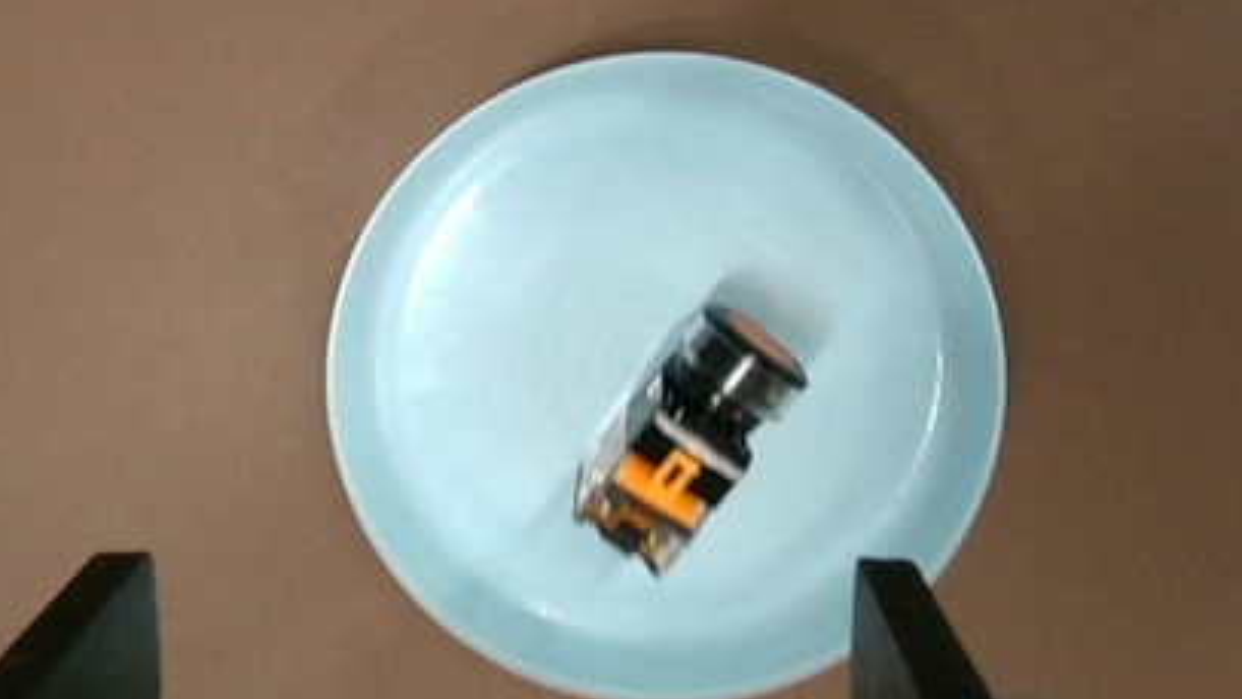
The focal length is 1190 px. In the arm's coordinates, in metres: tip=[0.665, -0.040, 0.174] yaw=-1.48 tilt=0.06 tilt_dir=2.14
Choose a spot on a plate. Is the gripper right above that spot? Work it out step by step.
Plate: pixel (514, 346)
Where the gripper would land: (574, 328)
Gap right in the picture ≈ -0.018 m
Gap up in the picture ≈ -0.005 m
Picture right, in the arm's axes = (cos(yaw), sin(yaw)) = (cos(-1.48), sin(-1.48)) = (0.091, -0.996)
Picture up, in the arm's axes = (-sin(yaw), cos(yaw)) = (0.996, 0.091)
Move = gap right × picture right + gap up × picture up = -0.018 × (0.091, -0.996) + (-0.005) × (0.996, 0.091) = (-0.007, 0.017) m
Goal = tip + move = (0.665, -0.040) + (-0.007, 0.017) = (0.658, -0.023) m
Length of the move = √((-0.007)² + 0.017²) = 0.018 m
Lined up (within 0.02 m)? 0.018 < 0.02, so yes
